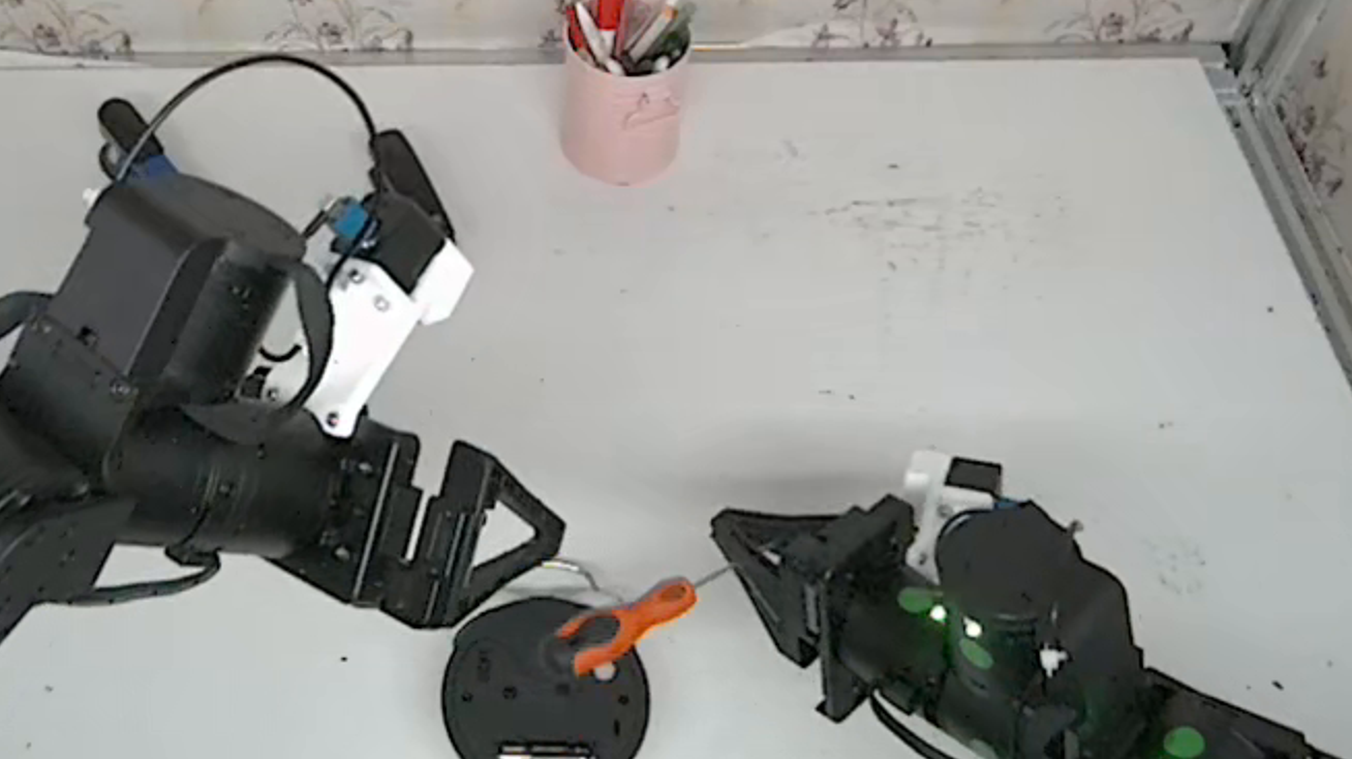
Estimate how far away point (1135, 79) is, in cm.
124.7
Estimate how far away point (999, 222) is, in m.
1.129
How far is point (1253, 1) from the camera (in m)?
1.239
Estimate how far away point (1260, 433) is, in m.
1.023
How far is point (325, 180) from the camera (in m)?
1.141
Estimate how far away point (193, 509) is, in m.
0.516
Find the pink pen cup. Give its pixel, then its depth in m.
(623, 98), 1.085 m
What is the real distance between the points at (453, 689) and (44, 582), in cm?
44.2
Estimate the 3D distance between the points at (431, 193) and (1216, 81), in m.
0.666
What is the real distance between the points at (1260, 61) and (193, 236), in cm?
108.1
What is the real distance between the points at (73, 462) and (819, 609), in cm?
39.1
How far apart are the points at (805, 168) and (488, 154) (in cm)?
24.5
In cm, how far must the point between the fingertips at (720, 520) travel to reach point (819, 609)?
10.2
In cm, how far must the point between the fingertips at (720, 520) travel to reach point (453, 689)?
18.5
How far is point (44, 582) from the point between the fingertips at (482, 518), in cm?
23.0
